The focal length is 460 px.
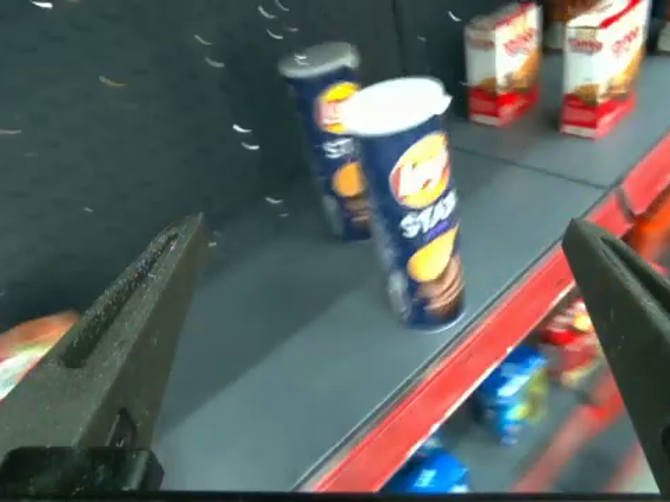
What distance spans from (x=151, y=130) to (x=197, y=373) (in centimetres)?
23.2

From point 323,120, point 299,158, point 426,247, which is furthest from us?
point 299,158

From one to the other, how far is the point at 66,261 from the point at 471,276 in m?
0.381

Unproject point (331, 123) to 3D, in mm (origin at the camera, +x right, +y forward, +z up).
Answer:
(-3, 442, 123)

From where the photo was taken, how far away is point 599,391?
715 mm

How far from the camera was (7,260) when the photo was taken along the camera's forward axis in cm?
40.3

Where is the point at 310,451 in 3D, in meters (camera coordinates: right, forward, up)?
(-0.018, 0.339, -0.151)

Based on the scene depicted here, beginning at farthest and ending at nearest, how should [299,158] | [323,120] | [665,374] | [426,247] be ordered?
1. [299,158]
2. [323,120]
3. [426,247]
4. [665,374]

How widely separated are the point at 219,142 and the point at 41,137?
0.517ft

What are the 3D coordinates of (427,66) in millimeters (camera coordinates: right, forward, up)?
(125, 607, 248)

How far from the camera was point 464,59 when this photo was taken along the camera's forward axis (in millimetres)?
645

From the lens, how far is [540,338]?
0.720 meters

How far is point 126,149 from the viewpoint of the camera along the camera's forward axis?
0.426 m

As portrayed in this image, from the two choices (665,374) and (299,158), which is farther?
(299,158)

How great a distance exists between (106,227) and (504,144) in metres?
0.475

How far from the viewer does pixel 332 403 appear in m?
0.366

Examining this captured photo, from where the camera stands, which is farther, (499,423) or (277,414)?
(499,423)

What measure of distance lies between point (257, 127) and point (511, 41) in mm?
351

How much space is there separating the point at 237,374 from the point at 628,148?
49.2 centimetres

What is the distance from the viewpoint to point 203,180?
0.482 m

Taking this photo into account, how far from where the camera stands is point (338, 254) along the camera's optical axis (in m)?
0.513

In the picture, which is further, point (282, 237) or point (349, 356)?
point (282, 237)

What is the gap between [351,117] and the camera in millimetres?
314
